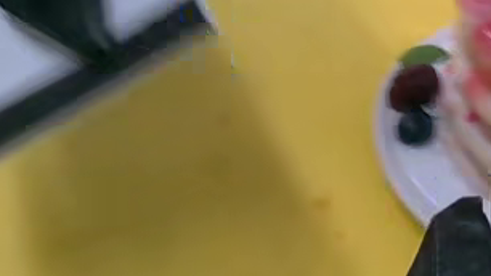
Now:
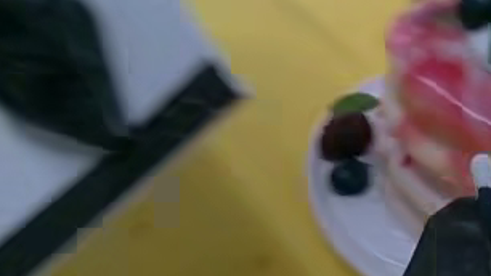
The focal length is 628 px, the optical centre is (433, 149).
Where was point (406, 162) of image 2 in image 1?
[471, 118]
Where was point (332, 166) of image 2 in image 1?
[399, 116]
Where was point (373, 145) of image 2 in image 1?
[440, 98]
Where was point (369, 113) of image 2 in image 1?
[438, 66]
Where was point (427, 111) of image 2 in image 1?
out of view
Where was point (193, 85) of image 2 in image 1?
moved
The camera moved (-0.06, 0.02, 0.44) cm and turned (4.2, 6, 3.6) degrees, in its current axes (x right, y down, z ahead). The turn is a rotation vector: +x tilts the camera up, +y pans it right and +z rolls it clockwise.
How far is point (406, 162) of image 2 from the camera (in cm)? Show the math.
Same point in image 1: (471, 118)
Lens distortion: small
With the camera's turn undone = (471, 118) rotated by (-4.2, -6, -3.6) degrees = (405, 164)
Shift in y = 164 - 162 = 2 px, too small to triangulate
Depth by eye: about 19.0 cm
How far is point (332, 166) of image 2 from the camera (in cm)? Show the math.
Same point in image 1: (399, 116)
Lens distortion: small
With the camera's turn undone = (399, 116) rotated by (-4.2, -6, -3.6) degrees = (332, 166)
Shift in x = 332 - 332 = 0 px, too small to triangulate
Depth by eye: about 20.9 cm
